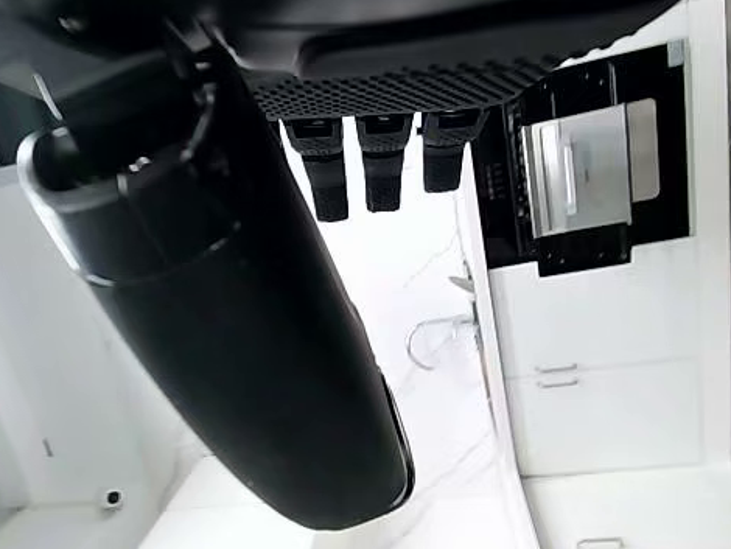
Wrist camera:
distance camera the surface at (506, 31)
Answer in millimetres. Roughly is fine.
55 millimetres

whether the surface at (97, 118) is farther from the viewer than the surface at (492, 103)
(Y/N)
N

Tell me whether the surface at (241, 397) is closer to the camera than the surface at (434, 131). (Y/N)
Y

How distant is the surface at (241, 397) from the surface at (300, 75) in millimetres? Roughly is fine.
45 millimetres

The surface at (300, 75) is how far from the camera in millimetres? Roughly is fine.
60 millimetres

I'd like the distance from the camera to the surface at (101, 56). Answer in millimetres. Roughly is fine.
48 millimetres

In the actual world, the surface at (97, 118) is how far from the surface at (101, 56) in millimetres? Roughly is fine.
7 millimetres

